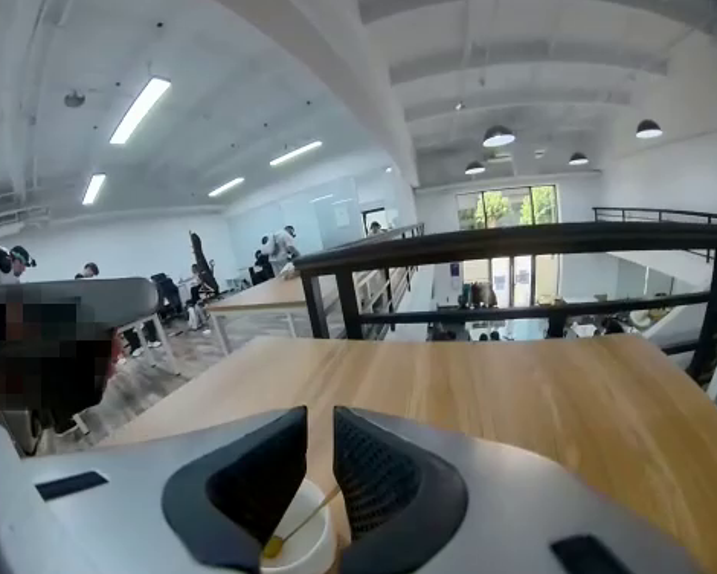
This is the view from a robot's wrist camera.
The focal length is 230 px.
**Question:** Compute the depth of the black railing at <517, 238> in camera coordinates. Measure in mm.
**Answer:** Depth: 550 mm.

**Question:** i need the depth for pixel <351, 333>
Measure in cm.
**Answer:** It's roughly 79.2 cm from the lens.

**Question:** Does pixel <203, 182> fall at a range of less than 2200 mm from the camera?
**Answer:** No.

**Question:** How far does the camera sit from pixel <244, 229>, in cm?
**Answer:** Close to 569.1 cm.

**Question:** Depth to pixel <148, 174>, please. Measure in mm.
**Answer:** Maybe 3918 mm.

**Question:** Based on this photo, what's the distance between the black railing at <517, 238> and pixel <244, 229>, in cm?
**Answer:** 637.3 cm

